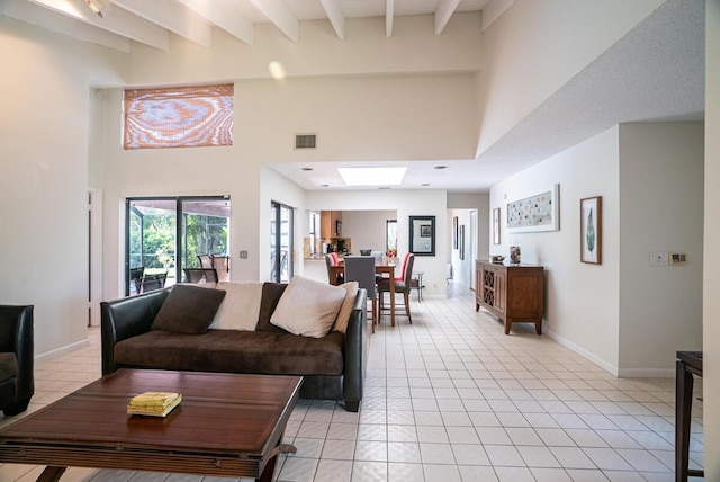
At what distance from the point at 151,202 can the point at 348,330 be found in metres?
4.12

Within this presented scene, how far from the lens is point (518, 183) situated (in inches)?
214

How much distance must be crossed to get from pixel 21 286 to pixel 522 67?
17.0 feet

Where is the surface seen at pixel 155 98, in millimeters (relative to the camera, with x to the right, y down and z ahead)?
(-2953, -2058, 4797)

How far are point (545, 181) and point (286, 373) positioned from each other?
408cm

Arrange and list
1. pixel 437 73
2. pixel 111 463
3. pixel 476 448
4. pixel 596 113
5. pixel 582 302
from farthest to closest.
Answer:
pixel 437 73 > pixel 582 302 > pixel 596 113 > pixel 476 448 > pixel 111 463

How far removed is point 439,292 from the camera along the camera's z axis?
23.5ft

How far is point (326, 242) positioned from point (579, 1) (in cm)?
728

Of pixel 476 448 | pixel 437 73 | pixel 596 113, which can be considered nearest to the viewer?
pixel 476 448

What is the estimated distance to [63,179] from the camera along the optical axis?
361 centimetres

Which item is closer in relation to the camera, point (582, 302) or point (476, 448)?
point (476, 448)

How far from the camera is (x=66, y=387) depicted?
279 centimetres

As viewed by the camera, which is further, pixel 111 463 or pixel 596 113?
pixel 596 113

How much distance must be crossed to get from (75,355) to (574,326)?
5.56 m

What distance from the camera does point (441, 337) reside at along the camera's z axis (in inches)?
170

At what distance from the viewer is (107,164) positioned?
4824 mm

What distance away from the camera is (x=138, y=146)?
4.80m

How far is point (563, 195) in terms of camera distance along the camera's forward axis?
4.05 meters

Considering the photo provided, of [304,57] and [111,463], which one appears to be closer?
[111,463]

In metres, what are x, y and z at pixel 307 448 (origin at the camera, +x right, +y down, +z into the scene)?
(-0.31, 1.24, 1.99)

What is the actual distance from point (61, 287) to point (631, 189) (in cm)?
584

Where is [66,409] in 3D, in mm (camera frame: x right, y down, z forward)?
(-1400, 804, 1585)

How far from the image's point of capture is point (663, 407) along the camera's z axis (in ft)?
8.32
